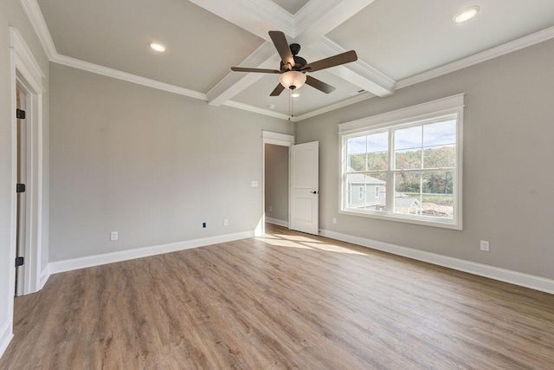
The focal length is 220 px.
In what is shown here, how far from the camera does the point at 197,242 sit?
13.7 feet

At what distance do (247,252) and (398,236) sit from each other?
258 cm

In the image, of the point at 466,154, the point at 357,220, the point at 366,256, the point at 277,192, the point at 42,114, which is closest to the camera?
the point at 42,114

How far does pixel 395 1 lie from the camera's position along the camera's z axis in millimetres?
2047

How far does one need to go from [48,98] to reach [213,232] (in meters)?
3.03

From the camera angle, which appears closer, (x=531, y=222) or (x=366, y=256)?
(x=531, y=222)

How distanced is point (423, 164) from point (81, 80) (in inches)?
203

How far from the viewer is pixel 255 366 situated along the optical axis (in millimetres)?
1494

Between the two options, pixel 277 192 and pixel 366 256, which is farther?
pixel 277 192

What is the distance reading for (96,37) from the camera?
8.41 ft

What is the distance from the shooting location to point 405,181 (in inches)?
148

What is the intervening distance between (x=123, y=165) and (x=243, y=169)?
2146mm

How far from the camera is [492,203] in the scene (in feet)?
9.45

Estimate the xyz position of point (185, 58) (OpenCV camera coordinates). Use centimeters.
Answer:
(-122, -169, 300)

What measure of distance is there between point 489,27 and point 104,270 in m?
5.44

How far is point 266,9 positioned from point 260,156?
3.16 metres

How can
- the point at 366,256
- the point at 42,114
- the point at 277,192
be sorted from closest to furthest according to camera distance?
the point at 42,114 < the point at 366,256 < the point at 277,192

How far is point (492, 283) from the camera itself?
2711 mm

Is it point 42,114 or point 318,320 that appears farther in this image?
point 42,114

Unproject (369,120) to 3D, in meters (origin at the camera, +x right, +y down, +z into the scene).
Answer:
(1.70, -1.18, 4.14)

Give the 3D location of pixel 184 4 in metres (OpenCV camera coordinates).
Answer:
(-0.86, -1.68, 2.10)

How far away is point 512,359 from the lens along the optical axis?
5.12 feet

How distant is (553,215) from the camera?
2492mm
